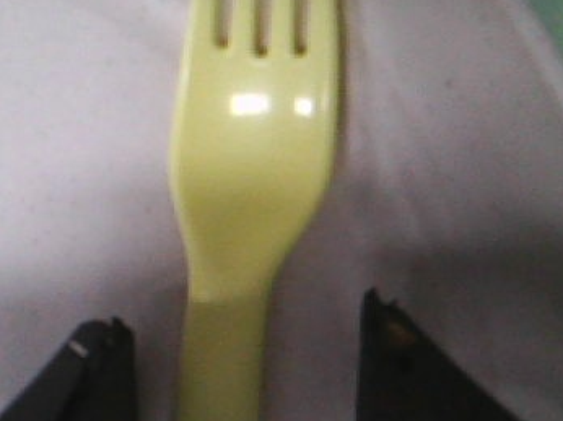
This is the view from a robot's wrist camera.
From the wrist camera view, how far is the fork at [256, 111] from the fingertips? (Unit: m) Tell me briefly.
Approximately 0.039 metres.
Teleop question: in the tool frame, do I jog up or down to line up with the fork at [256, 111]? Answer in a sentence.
Go up.
